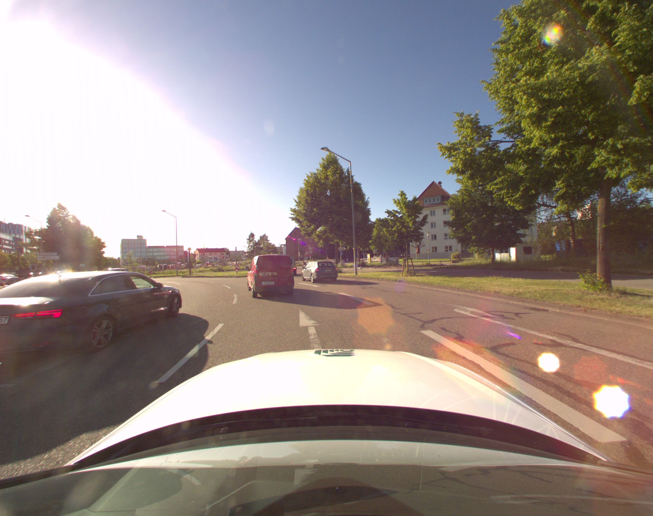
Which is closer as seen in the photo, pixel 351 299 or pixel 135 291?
pixel 135 291

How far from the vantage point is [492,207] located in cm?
1899

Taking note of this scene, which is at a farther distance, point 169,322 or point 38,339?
point 169,322

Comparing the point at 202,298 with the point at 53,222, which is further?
the point at 53,222

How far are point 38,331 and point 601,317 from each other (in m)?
10.3

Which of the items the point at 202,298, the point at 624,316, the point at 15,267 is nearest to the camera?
the point at 624,316

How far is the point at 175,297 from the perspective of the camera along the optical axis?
23.0 ft

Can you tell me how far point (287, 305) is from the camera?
812 centimetres

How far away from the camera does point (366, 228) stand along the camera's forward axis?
23403 mm

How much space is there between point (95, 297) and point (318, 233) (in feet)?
78.7

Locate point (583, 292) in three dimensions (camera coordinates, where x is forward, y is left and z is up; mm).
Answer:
(7476, -7714, -1086)

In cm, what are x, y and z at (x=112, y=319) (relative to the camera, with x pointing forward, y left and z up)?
(462, 412, -117)

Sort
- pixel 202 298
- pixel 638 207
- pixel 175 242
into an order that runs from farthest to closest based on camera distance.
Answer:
pixel 175 242
pixel 638 207
pixel 202 298

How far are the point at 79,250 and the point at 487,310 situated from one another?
219 ft

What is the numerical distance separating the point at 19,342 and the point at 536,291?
11914mm

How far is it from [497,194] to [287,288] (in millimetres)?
9007

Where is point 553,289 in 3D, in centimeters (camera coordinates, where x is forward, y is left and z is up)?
(835, -760, -110)

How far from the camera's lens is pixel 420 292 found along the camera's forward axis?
9889mm

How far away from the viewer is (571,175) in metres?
8.63

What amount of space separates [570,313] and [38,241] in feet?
242

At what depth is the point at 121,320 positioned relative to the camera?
4869 mm

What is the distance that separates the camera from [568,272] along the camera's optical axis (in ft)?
42.7

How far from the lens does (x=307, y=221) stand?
75.6 feet
